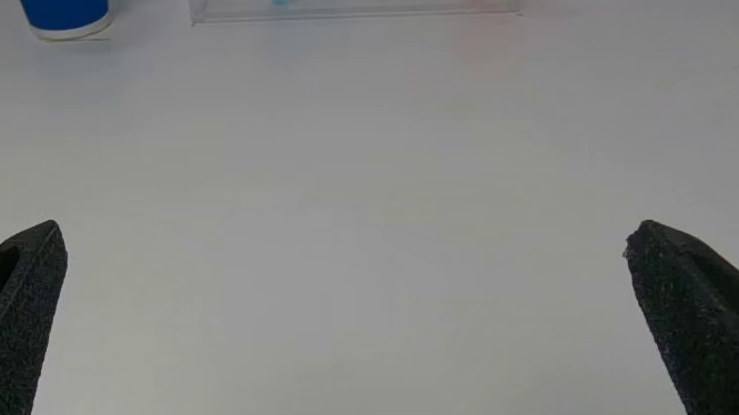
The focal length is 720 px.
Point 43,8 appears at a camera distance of 496mm.
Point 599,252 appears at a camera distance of 334mm.
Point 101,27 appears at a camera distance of 526mm.
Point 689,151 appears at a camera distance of 406mm.
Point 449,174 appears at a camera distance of 381mm.
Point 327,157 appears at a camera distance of 392mm.
